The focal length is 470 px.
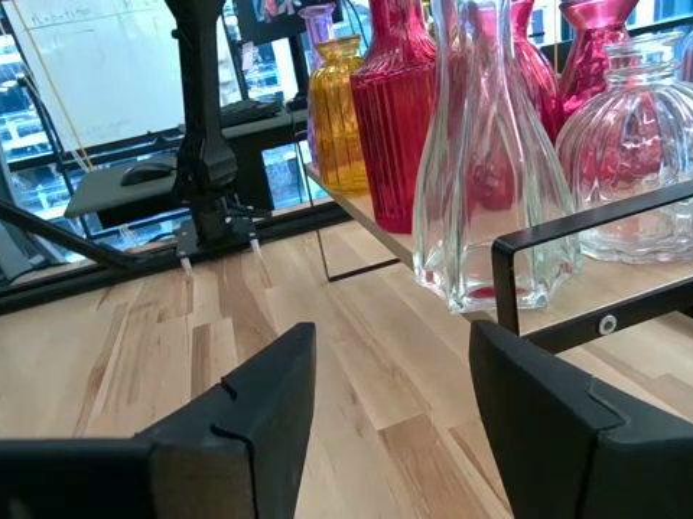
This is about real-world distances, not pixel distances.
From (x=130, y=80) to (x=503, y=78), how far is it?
11.438 ft

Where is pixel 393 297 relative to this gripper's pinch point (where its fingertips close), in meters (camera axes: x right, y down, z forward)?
(0.040, 0.023, 0.401)

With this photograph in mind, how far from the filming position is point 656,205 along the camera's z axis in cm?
14.9

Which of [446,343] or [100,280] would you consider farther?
[100,280]

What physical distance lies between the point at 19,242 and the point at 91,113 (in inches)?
107.83

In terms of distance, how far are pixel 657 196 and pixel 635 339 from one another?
0.26m

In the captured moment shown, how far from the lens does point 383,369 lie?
397 millimetres

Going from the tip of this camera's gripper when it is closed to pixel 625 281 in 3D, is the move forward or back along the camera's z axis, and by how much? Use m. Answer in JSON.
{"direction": "forward", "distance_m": 0.062}

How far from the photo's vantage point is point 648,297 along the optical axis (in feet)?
0.54

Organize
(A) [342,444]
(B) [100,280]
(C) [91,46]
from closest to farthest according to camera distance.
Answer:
(A) [342,444] < (B) [100,280] < (C) [91,46]

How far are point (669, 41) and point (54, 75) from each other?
141.03 inches

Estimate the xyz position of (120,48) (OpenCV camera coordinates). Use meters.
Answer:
(-1.459, -1.364, 3.025)

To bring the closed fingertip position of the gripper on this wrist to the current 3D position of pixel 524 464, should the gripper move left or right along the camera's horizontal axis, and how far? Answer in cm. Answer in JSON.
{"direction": "right", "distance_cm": 1.9}

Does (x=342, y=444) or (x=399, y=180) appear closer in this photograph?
(x=399, y=180)

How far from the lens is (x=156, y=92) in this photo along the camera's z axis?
3183 millimetres

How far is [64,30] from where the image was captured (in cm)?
291.1

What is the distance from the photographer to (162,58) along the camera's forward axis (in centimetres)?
311.2

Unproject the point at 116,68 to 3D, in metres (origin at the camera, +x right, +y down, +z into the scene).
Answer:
(-1.503, -1.248, 3.059)

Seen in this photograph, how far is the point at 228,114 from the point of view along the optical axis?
121.6 cm

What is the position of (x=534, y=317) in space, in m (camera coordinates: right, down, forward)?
(0.064, 0.020, 0.159)

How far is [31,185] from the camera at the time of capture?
3.20 m

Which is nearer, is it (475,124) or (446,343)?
(475,124)

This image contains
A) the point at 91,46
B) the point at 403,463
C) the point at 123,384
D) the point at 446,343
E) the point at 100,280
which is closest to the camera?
the point at 403,463

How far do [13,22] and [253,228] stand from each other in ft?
10.28

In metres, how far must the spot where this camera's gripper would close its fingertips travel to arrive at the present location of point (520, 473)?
0.04

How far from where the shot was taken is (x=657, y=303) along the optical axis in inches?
6.49

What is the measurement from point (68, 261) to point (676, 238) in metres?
0.89
